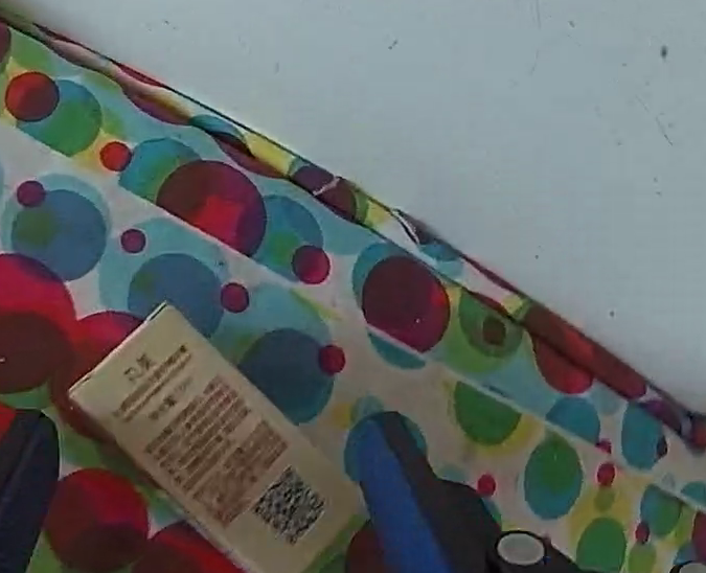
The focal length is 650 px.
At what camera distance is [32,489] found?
0.287ft

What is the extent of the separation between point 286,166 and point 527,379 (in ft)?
0.317

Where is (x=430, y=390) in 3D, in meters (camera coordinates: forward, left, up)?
(0.179, -0.022, -0.029)

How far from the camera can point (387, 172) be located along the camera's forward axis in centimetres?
17.5

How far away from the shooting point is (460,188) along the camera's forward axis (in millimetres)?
168

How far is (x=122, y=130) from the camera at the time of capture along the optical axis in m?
0.163

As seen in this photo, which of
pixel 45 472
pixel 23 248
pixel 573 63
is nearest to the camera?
pixel 45 472

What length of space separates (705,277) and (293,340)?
114 millimetres

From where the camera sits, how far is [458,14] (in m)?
0.120

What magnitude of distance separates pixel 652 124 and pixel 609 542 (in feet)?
0.450

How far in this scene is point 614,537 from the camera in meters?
0.193

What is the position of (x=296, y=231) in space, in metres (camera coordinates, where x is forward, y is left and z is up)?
(0.175, 0.015, 0.015)

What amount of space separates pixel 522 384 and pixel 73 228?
137 millimetres

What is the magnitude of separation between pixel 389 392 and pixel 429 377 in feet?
0.043

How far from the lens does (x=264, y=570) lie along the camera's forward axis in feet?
0.397

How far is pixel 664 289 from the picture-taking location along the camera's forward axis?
0.168m

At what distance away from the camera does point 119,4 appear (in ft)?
0.493

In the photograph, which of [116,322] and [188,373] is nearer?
[188,373]

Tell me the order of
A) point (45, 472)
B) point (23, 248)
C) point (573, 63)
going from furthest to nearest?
point (23, 248)
point (573, 63)
point (45, 472)

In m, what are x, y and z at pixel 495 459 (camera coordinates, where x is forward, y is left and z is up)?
(0.182, -0.043, -0.050)

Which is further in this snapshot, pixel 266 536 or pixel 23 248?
pixel 23 248

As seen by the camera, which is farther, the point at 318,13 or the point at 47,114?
the point at 47,114
